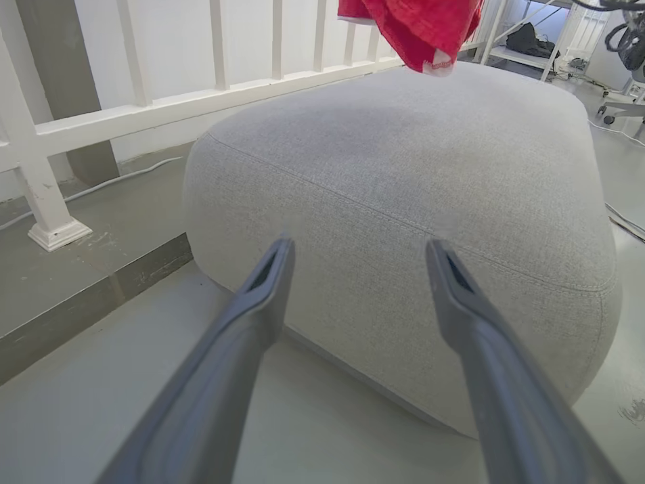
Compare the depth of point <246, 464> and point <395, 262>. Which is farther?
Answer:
point <246, 464>
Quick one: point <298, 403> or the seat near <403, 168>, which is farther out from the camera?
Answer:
point <298, 403>
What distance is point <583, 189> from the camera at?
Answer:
~377 mm
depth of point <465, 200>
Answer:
~327 mm
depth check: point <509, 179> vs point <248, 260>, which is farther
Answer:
point <248, 260>
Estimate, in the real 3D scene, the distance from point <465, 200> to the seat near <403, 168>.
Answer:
~77 mm
